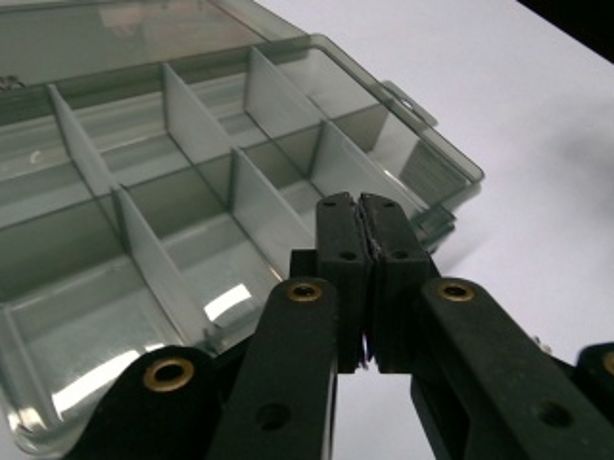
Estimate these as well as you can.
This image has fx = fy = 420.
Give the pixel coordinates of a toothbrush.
not visible
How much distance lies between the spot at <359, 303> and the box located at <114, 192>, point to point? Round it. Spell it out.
ten centimetres
